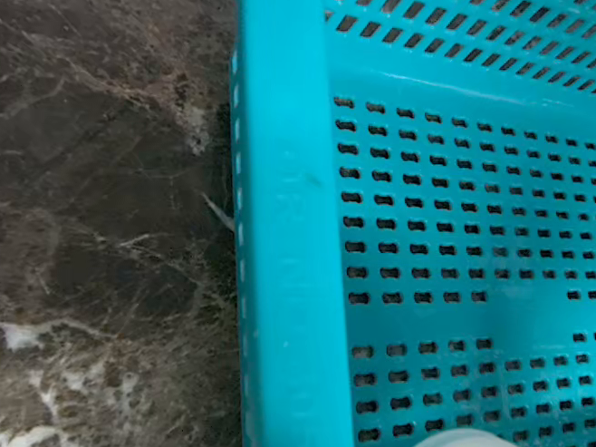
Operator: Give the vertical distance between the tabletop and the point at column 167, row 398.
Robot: 0.0 cm.
